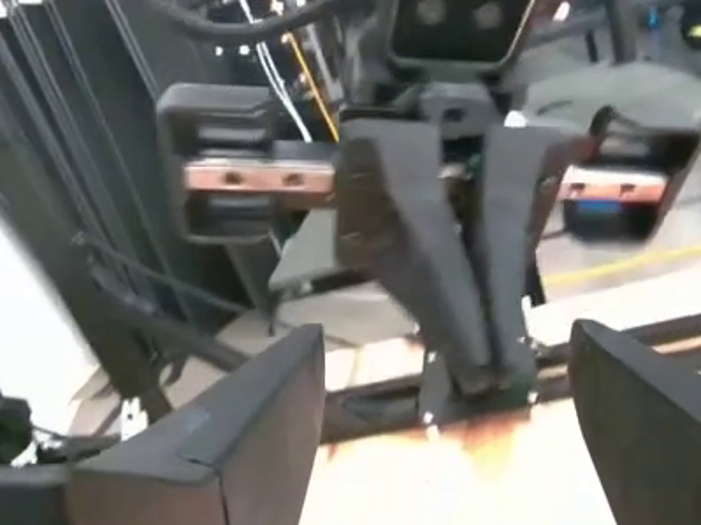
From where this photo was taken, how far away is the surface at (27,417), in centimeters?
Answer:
Depth: 76 cm.
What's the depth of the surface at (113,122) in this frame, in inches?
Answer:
The camera is 104 in from the surface at (113,122).
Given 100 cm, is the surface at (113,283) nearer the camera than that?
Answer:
Yes.
